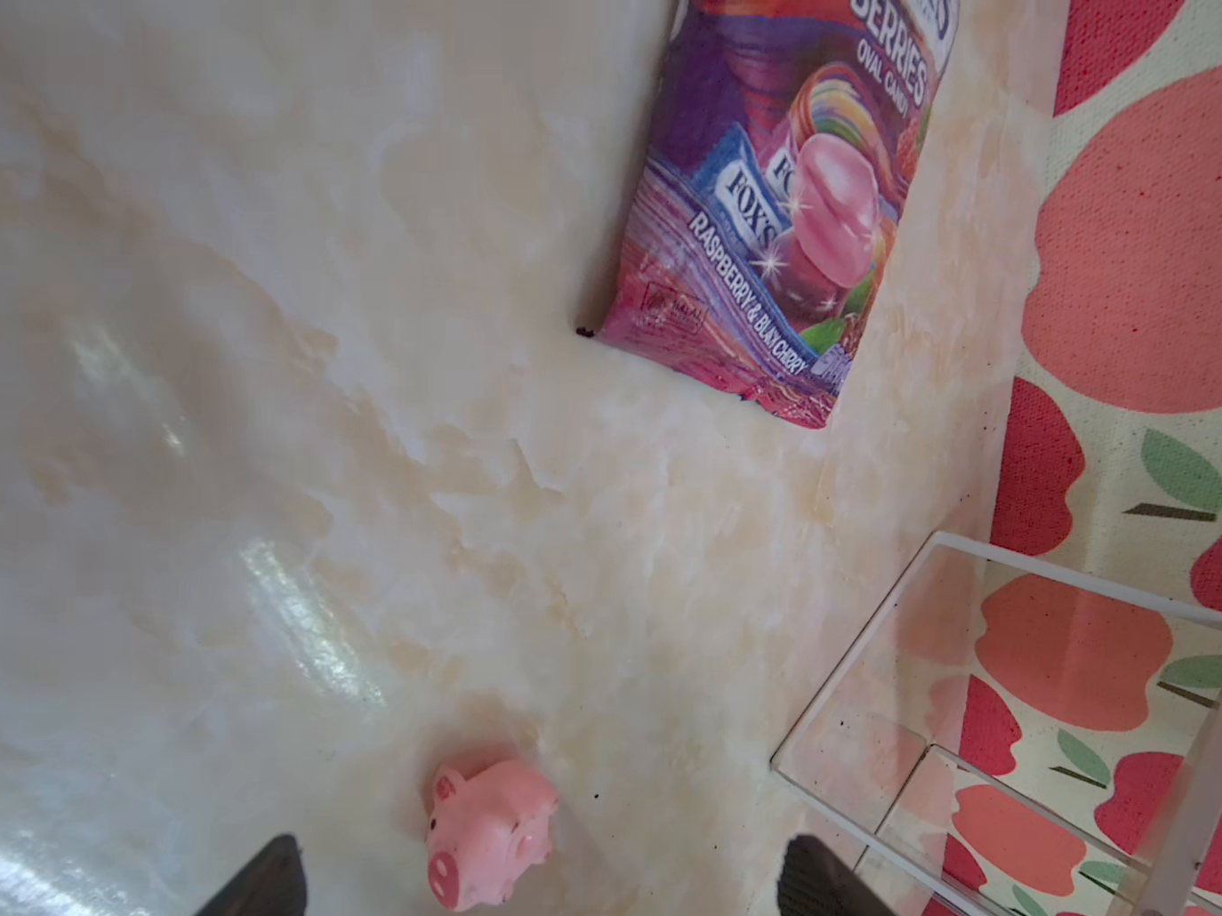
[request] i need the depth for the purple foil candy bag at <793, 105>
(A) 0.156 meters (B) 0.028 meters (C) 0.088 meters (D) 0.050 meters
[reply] A
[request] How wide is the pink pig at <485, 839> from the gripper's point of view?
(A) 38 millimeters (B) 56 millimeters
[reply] A
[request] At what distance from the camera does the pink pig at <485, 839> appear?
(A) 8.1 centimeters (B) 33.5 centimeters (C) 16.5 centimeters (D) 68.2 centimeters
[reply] C
